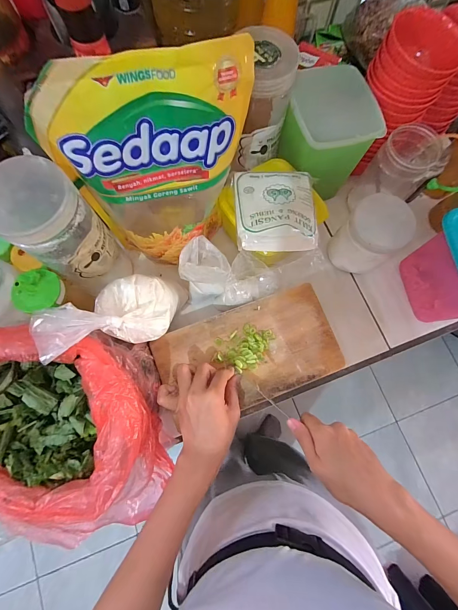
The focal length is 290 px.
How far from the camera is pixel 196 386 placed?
332mm

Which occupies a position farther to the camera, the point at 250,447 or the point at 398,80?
the point at 250,447

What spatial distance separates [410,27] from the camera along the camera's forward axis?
1.233ft

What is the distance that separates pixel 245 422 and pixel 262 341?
3.047 ft

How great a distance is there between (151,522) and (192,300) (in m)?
0.292

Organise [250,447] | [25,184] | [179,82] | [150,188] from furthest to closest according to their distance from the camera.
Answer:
[250,447] > [150,188] > [25,184] > [179,82]

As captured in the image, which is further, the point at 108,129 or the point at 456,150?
the point at 456,150

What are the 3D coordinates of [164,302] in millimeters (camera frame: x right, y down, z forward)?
(-84, -3, 374)

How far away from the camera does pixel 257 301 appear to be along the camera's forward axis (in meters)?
0.417

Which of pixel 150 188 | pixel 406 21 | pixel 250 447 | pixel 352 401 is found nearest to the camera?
pixel 150 188

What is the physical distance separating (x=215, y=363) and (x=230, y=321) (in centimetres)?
6.4

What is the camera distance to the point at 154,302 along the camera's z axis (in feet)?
1.184

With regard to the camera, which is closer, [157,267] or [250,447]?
[157,267]

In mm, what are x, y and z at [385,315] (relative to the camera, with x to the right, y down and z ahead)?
(261, 19, 482)

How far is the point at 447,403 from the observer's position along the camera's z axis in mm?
1321

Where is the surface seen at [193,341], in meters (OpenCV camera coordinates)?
(-0.049, 0.051, 0.399)

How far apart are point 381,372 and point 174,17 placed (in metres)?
1.408

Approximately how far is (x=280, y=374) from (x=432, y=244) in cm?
29.5

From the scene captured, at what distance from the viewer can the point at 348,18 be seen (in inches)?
19.44

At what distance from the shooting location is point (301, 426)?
13.08 inches

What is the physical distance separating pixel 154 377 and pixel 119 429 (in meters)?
0.098

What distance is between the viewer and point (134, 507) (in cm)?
35.1

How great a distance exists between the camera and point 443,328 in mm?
476
